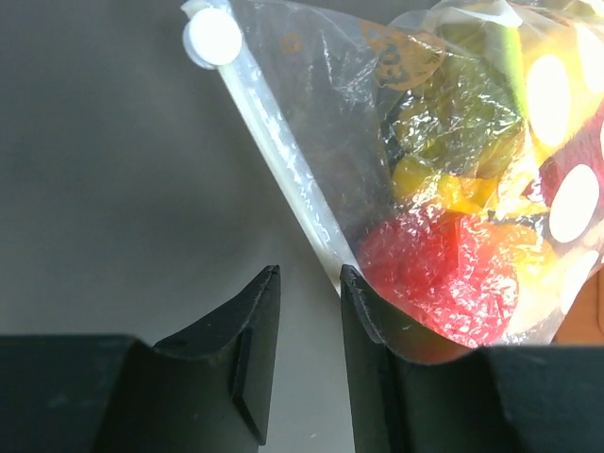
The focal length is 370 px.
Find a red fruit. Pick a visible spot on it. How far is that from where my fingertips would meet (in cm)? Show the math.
Where the fingertips would meet: pixel (309, 274), depth ~ 14.9 cm
Red fruit: pixel (435, 263), depth ~ 16.1 cm
Forward = object depth - fingertip depth = 16.1 - 14.9 = 1.2 cm
Right of the fingertips ~ 5.5 cm
Down from the fingertips ~ -0.3 cm
Straight-line distance = sqrt(forward**2 + right**2 + down**2) = sqrt(1.2**2 + 5.5**2 + (-0.3)**2) = 5.6 cm
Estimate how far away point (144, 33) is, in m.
0.136
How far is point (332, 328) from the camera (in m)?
0.207
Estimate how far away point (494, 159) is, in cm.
14.9
